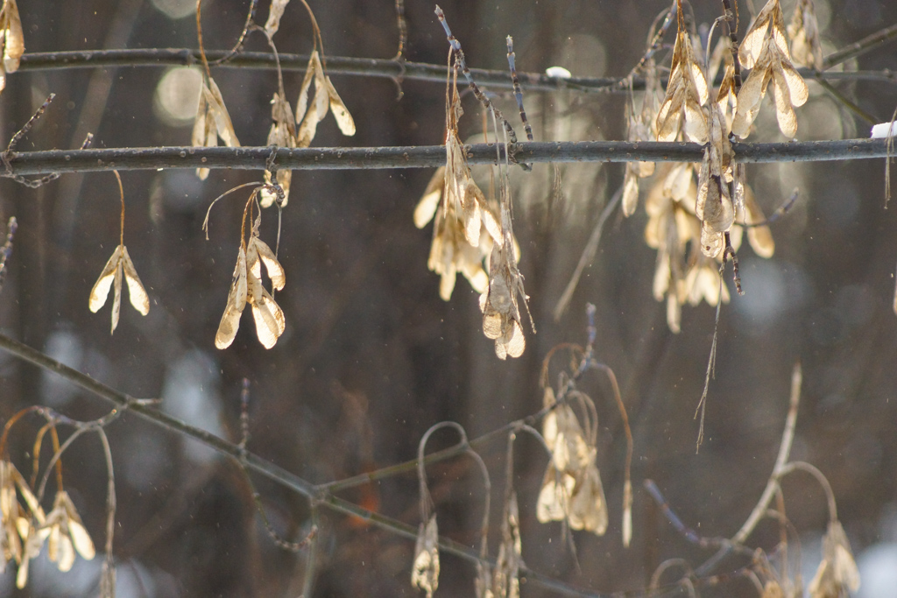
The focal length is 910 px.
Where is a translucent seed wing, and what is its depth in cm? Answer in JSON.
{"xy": [233, 305], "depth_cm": 32.2}
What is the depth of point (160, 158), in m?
0.36
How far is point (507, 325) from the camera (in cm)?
29.4
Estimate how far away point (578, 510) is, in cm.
47.5
